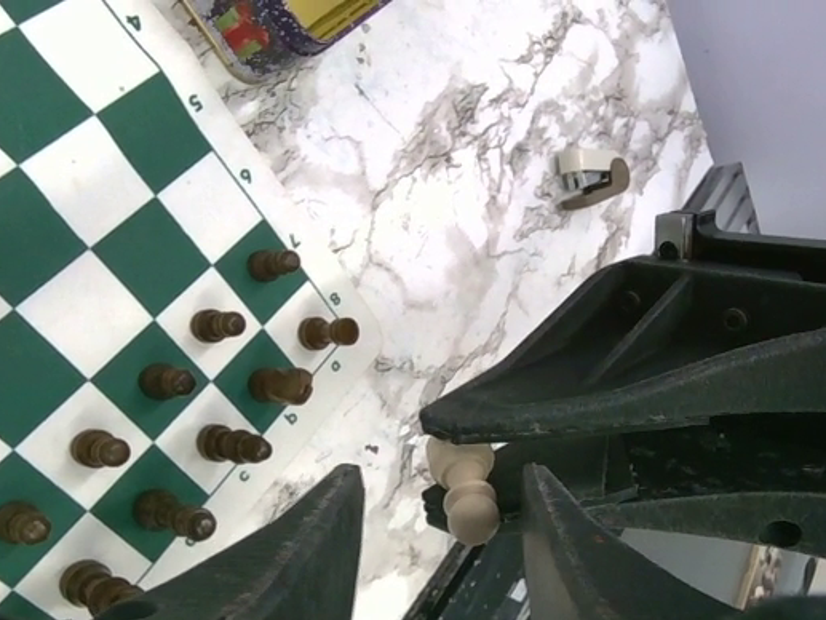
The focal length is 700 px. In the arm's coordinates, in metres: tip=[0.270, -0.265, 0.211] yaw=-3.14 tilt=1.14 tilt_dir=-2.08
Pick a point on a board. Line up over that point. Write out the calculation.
Board: at (37, 195)
Going straight down, the gripper lands at: (441, 479)
Error right in the picture ≈ -0.027 m
Error up in the picture ≈ 0.098 m
Picture right, in the arm's axes = (cos(yaw), sin(yaw)) = (cos(-3.14), sin(-3.14)) = (-1.000, -0.002)
Picture up, in the arm's axes = (-sin(yaw), cos(yaw)) = (0.002, -1.000)
Move = error right * picture right + error up * picture up = -0.027 * (-1.000, -0.002) + 0.098 * (0.002, -1.000) = (0.027, -0.098) m
Goal = tip + move = (0.270, -0.265) + (0.027, -0.098) = (0.297, -0.363) m
Length of the move = sqrt(0.027^2 + (-0.098)^2) = 0.102 m
Lined up to begin with (within 0.02 m)? 0.102 >= 0.02, so no
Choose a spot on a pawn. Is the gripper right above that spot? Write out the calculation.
Pawn: at (277, 384)
Going straight down, the gripper lands at: (441, 479)
Error right in the picture ≈ 0.069 m (measured parallel to the ground, though from here the point appears left of the landing spot)
Error up in the picture ≈ 0.029 m
Picture right, in the arm's axes = (cos(yaw), sin(yaw)) = (cos(-3.14), sin(-3.14)) = (-1.000, -0.002)
Picture up, in the arm's axes = (-sin(yaw), cos(yaw)) = (0.002, -1.000)
Move = error right * picture right + error up * picture up = 0.069 * (-1.000, -0.002) + 0.029 * (0.002, -1.000) = (-0.069, -0.029) m
Goal = tip + move = (0.270, -0.265) + (-0.069, -0.029) = (0.201, -0.294) m
Length of the move = sqrt((-0.069)^2 + (-0.029)^2) = 0.075 m
Lined up (within 0.02 m)? 0.075 >= 0.02, so no
